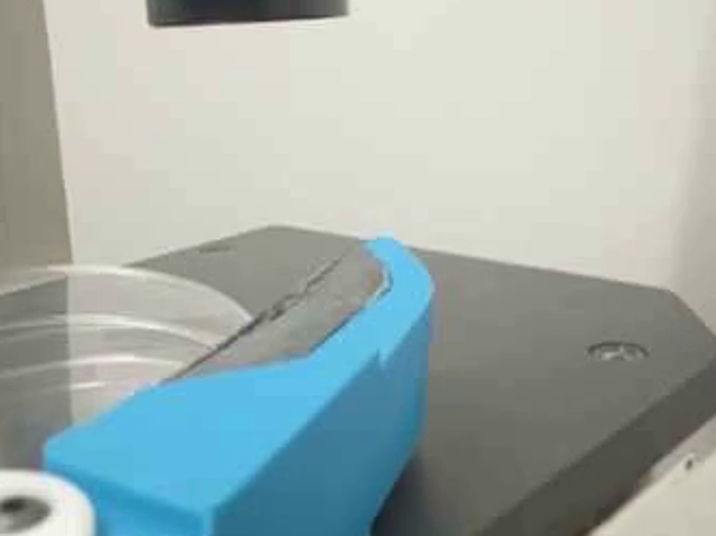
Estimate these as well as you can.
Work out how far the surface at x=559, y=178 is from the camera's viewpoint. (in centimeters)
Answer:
Approximately 46.2 cm
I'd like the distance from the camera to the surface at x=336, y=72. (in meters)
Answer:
Approximately 0.530 m
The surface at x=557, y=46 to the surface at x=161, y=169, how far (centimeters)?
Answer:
Approximately 31.2 cm
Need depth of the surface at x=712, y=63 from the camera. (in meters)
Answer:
Approximately 0.400 m
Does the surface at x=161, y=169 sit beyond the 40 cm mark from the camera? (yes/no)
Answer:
Yes
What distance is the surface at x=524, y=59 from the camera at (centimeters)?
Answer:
Approximately 45.3 cm
